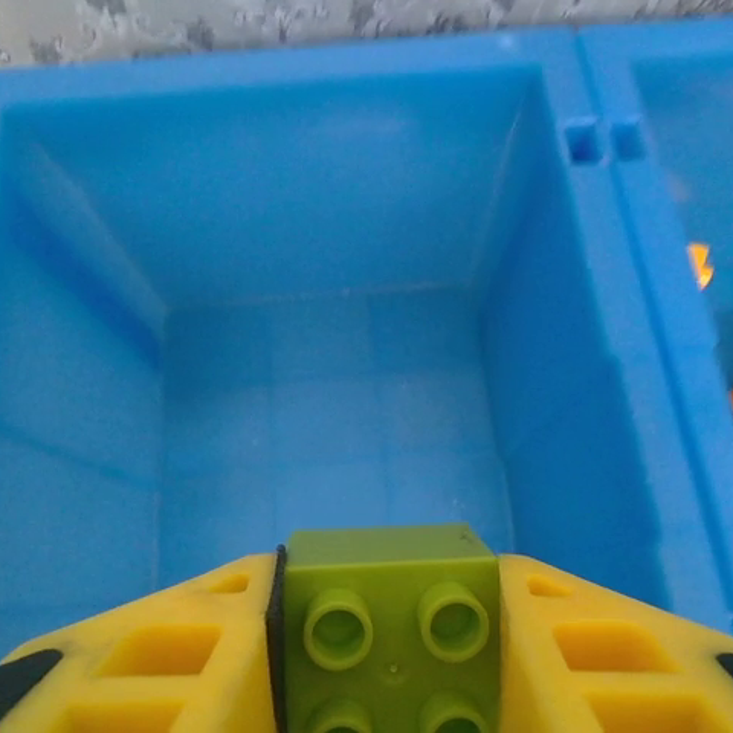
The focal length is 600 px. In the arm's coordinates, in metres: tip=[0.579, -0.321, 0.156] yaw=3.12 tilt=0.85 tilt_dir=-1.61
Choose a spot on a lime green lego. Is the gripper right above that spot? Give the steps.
Lime green lego: pixel (391, 588)
Going straight down, the gripper lands at: (387, 592)
Offset right in the image ≈ 0.000 m
Offset up in the image ≈ 0.000 m
Image right, in the arm's axes = (cos(yaw), sin(yaw)) = (cos(3.12), sin(3.12)) = (-1.000, 0.022)
Image up, in the arm's axes = (-sin(yaw), cos(yaw)) = (-0.022, -1.000)
Move = offset right × image right + offset up × image up = 0.000 × (-1.000, 0.022) + 0.000 × (-0.022, -1.000) = (0.000, 0.000) m
Target = tip + move = (0.579, -0.321) + (0.000, 0.000) = (0.579, -0.321) m
Distance to move = √(0.000² + 0.000²) = 0.000 m
Lined up (within 0.02 m)? 0.000 < 0.02, so yes
